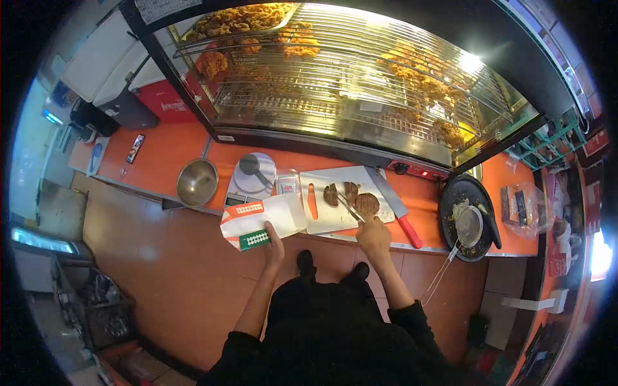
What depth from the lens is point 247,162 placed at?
60.6cm

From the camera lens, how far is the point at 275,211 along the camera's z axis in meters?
0.528

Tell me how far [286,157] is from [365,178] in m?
0.289

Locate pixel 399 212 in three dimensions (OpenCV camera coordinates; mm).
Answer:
(298, 44, 630)

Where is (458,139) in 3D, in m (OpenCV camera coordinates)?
(0.441, -0.181, 0.456)

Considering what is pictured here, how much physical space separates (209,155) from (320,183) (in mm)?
450

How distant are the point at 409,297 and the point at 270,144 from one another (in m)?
0.686

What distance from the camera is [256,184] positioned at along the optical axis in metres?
0.612

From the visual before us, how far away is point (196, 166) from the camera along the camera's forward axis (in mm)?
618

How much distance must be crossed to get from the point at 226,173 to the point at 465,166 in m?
0.852

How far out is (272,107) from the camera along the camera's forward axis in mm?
577

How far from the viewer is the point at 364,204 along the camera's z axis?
0.625 metres

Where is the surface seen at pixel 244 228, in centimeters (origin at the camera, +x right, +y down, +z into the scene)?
(-15.6, 6.5, 43.1)

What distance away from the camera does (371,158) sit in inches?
25.89

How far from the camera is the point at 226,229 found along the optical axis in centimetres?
40.1

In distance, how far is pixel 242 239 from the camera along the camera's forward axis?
1.372 ft

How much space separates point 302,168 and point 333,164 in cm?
10.7

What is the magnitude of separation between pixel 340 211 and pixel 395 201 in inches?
7.71
